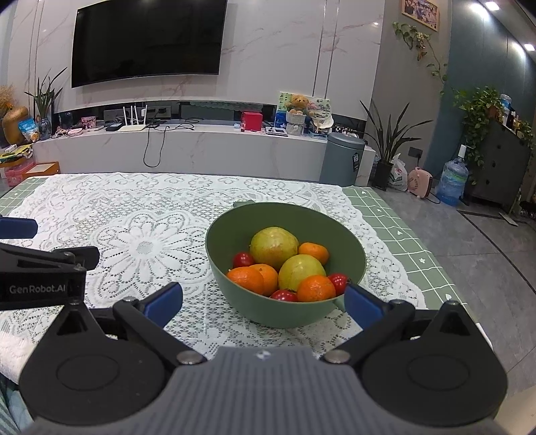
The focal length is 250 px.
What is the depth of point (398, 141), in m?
1.625
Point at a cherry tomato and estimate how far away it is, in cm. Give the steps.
Pixel: (243, 259)
Endpoints: (232, 260), (252, 258)
Size in pixels = √((252 − 232)² + (260 − 258)²) = 20 px
True size ≈ 2.9 cm
Depth = focal length × true size ÷ size in pixels = 250 × 2.9 ÷ 20 = 36.2 cm
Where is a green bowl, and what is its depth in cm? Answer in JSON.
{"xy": [229, 234], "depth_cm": 34.7}
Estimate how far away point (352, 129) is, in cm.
184.4
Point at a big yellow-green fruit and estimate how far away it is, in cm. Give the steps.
Pixel: (300, 266)
Endpoints: (278, 282), (318, 261)
Size in pixels = √((318 − 278)² + (282 − 261)²) = 45 px
True size ≈ 5.6 cm
Depth = focal length × true size ÷ size in pixels = 250 × 5.6 ÷ 45 = 31.1 cm
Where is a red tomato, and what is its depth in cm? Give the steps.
Pixel: (285, 293)
Endpoints: (273, 293), (296, 297)
Size in pixels = √((296 − 273)² + (297 − 293)²) = 23 px
True size ≈ 2.5 cm
Depth = focal length × true size ÷ size in pixels = 250 × 2.5 ÷ 23 = 27.2 cm
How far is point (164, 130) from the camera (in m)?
1.499
